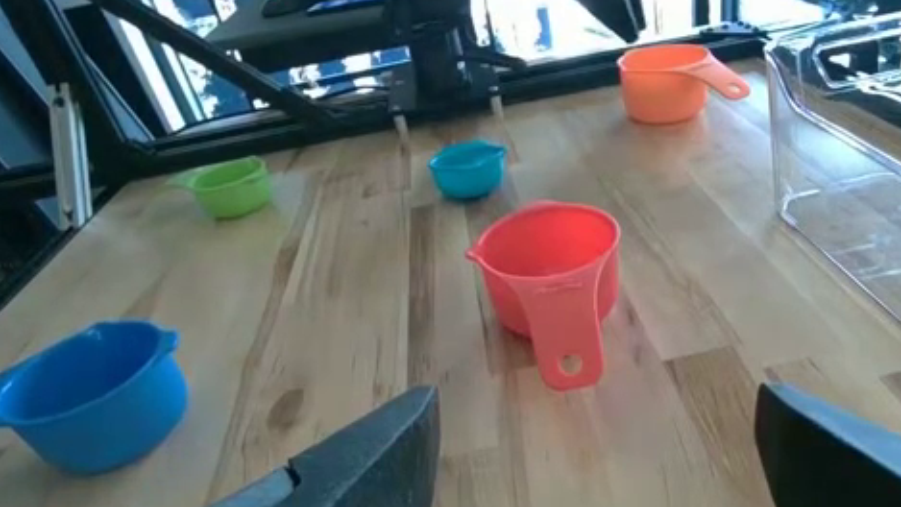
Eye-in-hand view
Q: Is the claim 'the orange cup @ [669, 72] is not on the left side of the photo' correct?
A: Yes.
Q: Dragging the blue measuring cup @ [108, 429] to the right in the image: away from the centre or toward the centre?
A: Toward the centre.
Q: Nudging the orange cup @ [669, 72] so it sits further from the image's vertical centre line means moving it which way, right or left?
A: Right.
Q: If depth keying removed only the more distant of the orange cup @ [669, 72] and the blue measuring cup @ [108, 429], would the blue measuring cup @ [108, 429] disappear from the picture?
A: No.
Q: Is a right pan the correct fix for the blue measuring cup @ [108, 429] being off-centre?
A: No.
